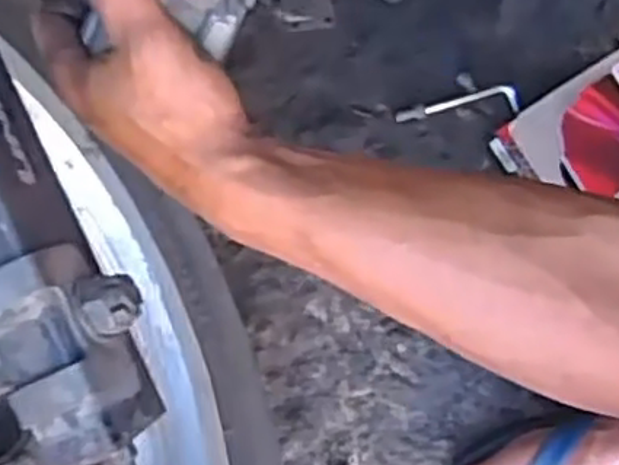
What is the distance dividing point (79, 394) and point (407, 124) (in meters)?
0.418

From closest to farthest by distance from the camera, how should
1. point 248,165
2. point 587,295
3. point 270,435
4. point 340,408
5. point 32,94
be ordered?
point 587,295 < point 248,165 < point 32,94 < point 270,435 < point 340,408

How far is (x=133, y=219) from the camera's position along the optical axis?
59.7 cm

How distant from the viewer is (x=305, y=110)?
0.726m

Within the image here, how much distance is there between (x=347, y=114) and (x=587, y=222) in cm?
37.5

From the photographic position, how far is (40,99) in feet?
1.838

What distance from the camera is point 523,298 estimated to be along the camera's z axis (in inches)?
14.40

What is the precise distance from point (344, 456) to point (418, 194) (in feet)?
1.129

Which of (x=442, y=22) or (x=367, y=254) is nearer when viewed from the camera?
(x=367, y=254)

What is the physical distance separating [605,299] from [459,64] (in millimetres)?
400

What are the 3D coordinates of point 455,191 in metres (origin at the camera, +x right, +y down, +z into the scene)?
(0.063, -0.018, 0.390)

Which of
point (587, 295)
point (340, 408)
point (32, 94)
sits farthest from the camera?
point (340, 408)

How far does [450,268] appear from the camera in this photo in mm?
378

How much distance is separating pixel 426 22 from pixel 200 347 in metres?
0.323

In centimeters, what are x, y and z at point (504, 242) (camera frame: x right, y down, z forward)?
(8.1, 0.4, 37.2)

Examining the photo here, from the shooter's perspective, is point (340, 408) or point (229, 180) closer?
point (229, 180)

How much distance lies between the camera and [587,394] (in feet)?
1.203

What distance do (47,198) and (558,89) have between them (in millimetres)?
441

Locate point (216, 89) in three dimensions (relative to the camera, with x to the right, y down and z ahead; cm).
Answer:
(-4.1, -6.3, 40.3)

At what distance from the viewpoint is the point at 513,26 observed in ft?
2.382

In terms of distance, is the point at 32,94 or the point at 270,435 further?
the point at 270,435

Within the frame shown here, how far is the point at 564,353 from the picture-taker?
1.179ft

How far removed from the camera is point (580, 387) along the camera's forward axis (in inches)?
14.39
